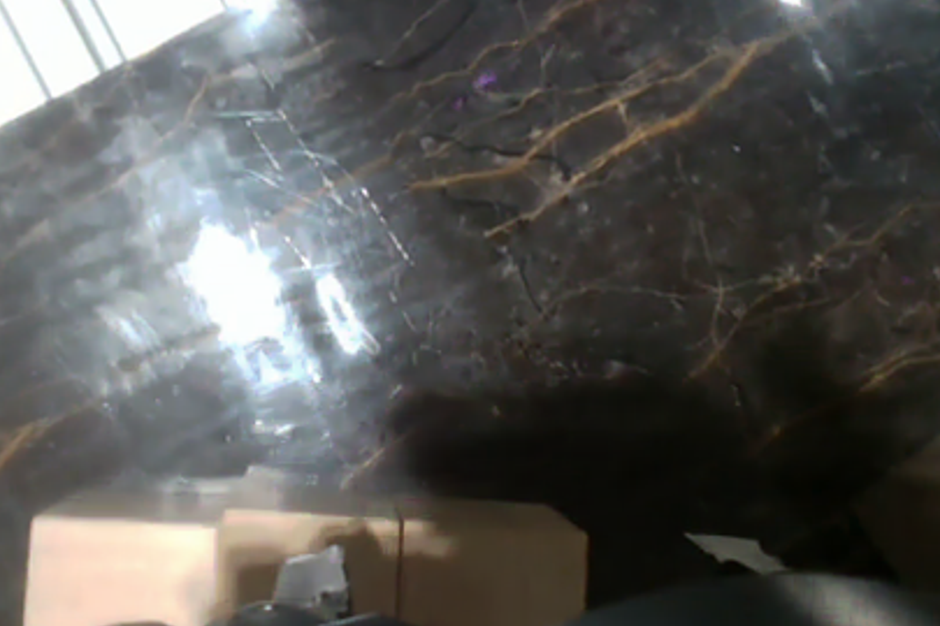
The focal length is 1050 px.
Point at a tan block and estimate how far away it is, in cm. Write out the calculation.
Pixel: (493, 562)
Edges: (400, 577), (586, 577)
Size in the image = 586 - 400 = 186 px
True size: about 4.9 cm
Distance = focal length * true size / size in the image = 1050 * 4.9 / 186 = 27.7 cm
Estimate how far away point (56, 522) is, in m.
0.278
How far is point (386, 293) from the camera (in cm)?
33.0
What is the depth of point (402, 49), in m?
0.332
